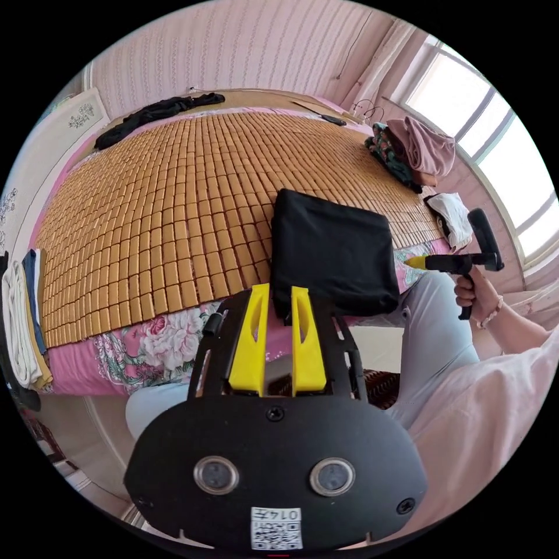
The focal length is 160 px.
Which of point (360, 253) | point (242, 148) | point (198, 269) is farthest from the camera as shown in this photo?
point (242, 148)

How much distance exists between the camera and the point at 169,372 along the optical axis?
0.226 metres

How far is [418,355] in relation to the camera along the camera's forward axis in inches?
11.98

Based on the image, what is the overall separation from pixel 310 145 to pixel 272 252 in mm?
605

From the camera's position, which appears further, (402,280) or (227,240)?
(402,280)

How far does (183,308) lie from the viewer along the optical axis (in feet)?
0.844

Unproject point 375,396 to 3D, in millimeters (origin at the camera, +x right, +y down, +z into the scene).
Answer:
(267, 317, 355)

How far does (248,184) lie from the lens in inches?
15.18

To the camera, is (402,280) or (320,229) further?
(402,280)

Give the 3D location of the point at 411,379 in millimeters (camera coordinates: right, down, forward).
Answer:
(301, 221, 271)

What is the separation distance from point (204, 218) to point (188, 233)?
5.0 cm

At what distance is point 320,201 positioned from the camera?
14.37 inches

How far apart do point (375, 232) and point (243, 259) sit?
343mm

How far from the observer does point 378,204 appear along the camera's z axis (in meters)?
0.488

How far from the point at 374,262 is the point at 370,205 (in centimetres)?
24.9

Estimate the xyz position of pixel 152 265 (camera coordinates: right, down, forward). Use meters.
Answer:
(-0.256, -0.039, 0.266)

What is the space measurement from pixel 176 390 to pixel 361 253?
48.7 centimetres

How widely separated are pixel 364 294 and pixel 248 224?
0.290 m

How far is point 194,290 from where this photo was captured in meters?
0.273

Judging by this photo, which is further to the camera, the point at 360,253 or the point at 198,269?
the point at 360,253

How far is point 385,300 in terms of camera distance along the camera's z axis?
31.8 cm

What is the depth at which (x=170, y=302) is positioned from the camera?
0.253 metres

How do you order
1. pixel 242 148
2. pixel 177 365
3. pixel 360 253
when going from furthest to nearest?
1. pixel 242 148
2. pixel 360 253
3. pixel 177 365
